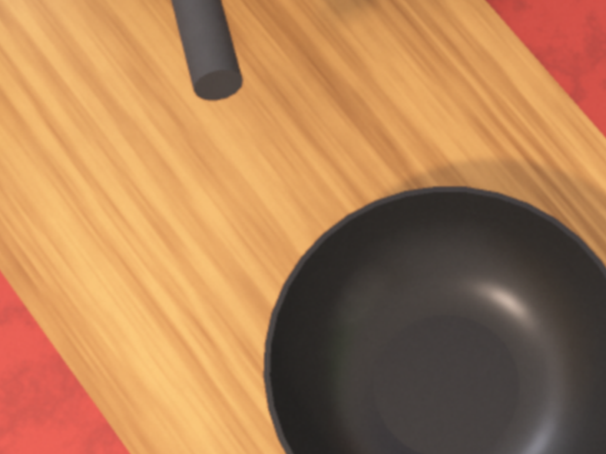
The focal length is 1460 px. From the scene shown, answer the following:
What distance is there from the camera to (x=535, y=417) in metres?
0.714

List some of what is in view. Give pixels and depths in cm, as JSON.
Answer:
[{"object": "bowl", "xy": [451, 370], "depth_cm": 72.5}]

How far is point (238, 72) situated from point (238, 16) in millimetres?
173

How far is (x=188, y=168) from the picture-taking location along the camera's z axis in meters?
0.770

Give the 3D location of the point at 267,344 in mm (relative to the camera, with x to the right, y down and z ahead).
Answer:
(-17, 55, 684)

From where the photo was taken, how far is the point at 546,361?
721 millimetres

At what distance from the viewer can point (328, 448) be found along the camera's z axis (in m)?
0.697

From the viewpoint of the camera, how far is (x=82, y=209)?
0.764 m

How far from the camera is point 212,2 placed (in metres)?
0.648

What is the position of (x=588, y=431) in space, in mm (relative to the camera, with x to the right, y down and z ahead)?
(136, 98, 690)

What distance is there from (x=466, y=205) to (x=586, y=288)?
7.1cm

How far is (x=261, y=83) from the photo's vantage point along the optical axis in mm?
785

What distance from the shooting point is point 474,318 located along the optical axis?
0.733 m
